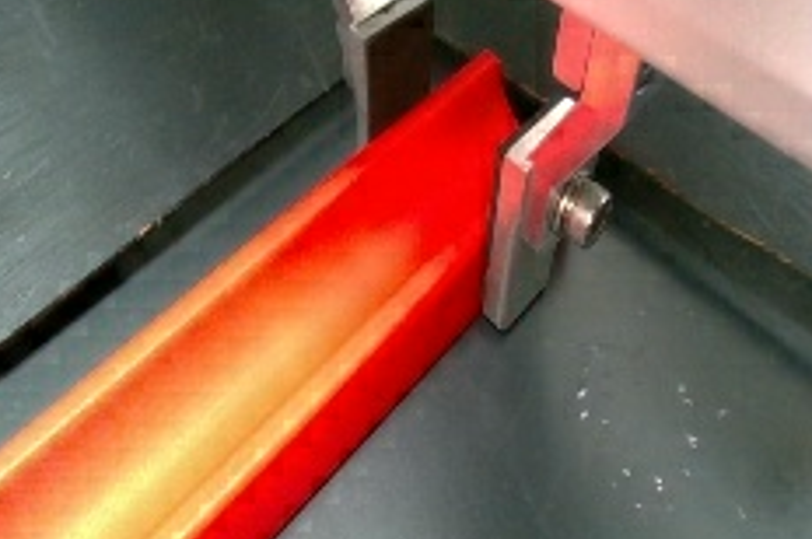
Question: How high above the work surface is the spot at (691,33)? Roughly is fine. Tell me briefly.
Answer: It's 3 inches up.

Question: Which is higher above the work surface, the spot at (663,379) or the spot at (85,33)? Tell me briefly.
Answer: It's the spot at (85,33).

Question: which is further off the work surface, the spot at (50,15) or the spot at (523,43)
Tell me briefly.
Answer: The spot at (50,15) is higher.

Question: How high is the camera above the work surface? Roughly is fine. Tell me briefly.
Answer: The camera is at 4 inches.

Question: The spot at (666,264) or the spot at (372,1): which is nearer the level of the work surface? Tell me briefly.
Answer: It's the spot at (666,264).

